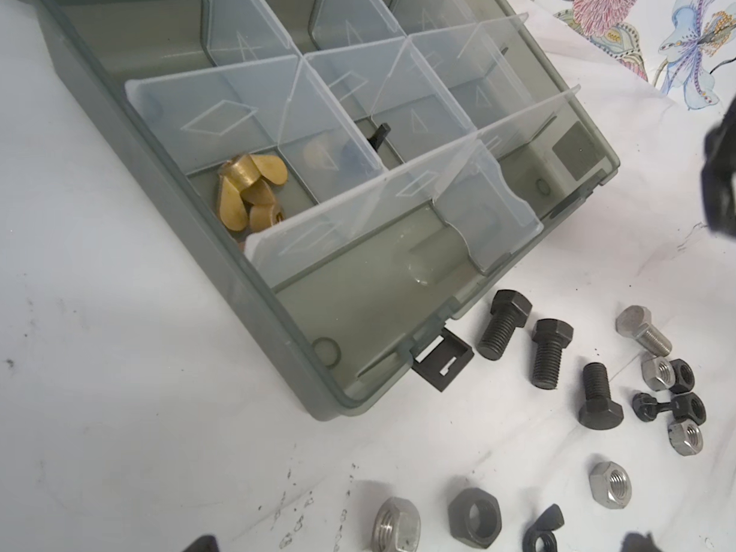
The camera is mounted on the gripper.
Starting a slow upward pan at the bottom of the picture, which would a viewer see before the other: the silver screw at (633, 323) or the black nut at (473, 510)?
=> the black nut
If the silver screw at (633, 323) and the black nut at (473, 510) swapped places, which way would the silver screw at (633, 323) have to move across the image, left or right?
=> left
Should I advise someone starting from the silver screw at (633, 323) to search to the right in the image for the black nut at (473, 510)?
=> no
Of the statements the black nut at (473, 510) is nearer or the silver screw at (633, 323) is nearer, regarding closeness to the lens, which one holds?
=> the black nut is nearer
Sorting items by how far they are from the camera, closest first, does the silver screw at (633, 323) come after the black nut at (473, 510)?
=> yes
